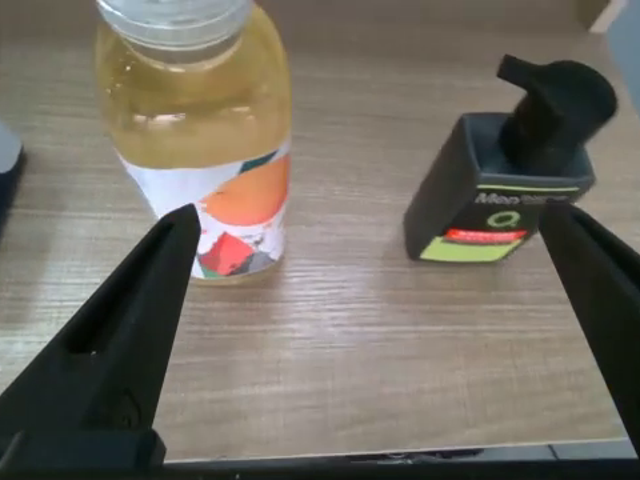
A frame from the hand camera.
I want to know how far the black pump bottle seen at (510,180) is from the camera.

8.0 inches

Who's closer to the camera, the spot at (455,167) or the spot at (143,95)?

the spot at (143,95)

Of the spot at (462,135) and the spot at (98,138), which one is farther from the camera?

the spot at (98,138)

